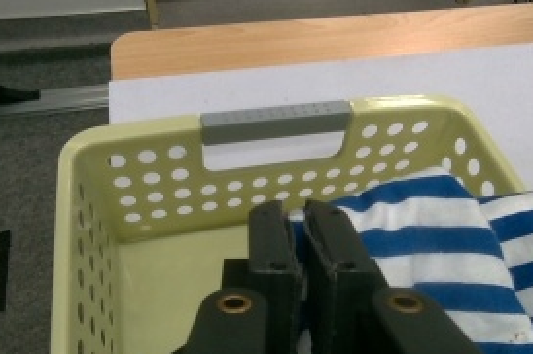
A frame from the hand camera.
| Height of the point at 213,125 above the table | 8 cm |
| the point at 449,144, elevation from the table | 6 cm |
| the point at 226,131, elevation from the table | 8 cm |
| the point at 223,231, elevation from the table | 0 cm |
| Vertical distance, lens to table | 23 cm |
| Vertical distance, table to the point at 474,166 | 7 cm |
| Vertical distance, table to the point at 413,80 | 0 cm |
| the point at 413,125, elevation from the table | 7 cm |
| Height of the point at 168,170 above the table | 6 cm |
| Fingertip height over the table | 14 cm |
